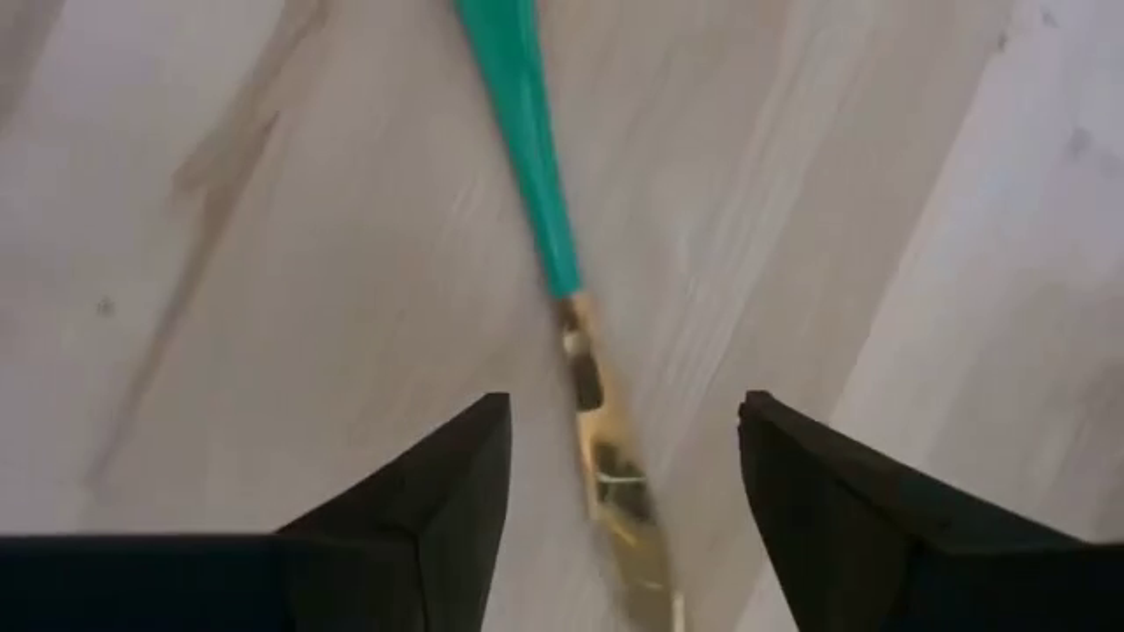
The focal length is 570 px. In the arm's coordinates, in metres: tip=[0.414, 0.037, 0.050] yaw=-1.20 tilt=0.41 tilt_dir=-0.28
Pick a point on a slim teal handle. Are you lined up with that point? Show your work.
Slim teal handle: pixel (518, 143)
Where the gripper would land: (554, 377)
Error right in the picture ≈ -0.012 m
Error up in the picture ≈ 0.063 m
Picture right, in the arm's axes = (cos(yaw), sin(yaw)) = (cos(-1.20), sin(-1.20)) = (0.362, -0.932)
Picture up, in the arm's axes = (-sin(yaw), cos(yaw)) = (0.932, 0.362)
Move = error right × picture right + error up × picture up = -0.012 × (0.362, -0.932) + 0.063 × (0.932, 0.362) = (0.054, 0.034) m
New position = tip + move = (0.414, 0.037) + (0.054, 0.034) = (0.468, 0.071) m
Distance to move = √(0.054² + 0.034²) = 0.064 m
Lined up (within 0.02 m)? 0.064 ≥ 0.02, so no
